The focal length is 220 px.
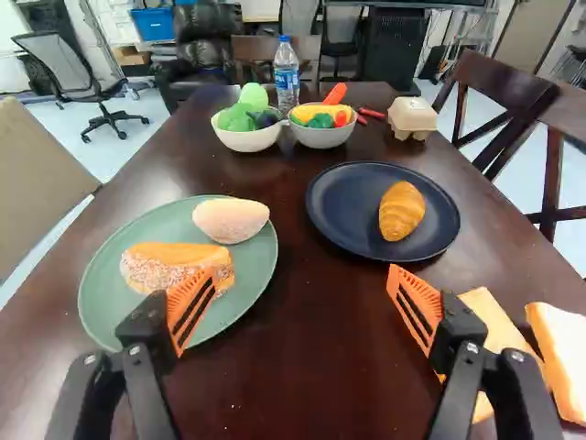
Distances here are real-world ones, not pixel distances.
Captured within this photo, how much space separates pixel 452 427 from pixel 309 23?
325.3cm

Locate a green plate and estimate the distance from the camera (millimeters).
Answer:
(160, 223), 358 millimeters

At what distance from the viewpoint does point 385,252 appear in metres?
0.316

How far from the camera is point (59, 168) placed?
0.610 meters

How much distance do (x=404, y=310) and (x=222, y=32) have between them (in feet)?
9.332

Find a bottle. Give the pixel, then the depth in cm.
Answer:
[286, 75], 54.6 cm

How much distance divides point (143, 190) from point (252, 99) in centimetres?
31.1

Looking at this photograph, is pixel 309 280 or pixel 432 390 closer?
pixel 432 390

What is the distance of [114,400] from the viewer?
0.340 ft

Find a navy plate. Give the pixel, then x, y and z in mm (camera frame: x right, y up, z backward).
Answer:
(341,209), at (68, 34, -382)

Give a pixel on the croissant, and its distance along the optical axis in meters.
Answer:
[402,211], 0.328 meters

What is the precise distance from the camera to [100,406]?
9.5 cm

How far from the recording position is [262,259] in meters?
0.304

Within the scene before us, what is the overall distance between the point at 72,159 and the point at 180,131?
0.368 m

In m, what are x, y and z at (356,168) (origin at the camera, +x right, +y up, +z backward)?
(0.115, 0.128, -0.459)

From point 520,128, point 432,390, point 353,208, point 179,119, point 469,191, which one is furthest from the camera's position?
point 179,119

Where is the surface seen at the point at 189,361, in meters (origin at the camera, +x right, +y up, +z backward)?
(-0.119, -0.141, -0.229)

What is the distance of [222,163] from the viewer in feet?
1.641

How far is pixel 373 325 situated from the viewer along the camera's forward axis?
25.3 cm

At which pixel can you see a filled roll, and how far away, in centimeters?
(160, 266), 23.8 centimeters

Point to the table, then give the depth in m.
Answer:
(311, 358), 0.230 m

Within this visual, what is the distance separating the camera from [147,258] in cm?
24.6

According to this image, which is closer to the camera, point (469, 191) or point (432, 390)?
point (432, 390)
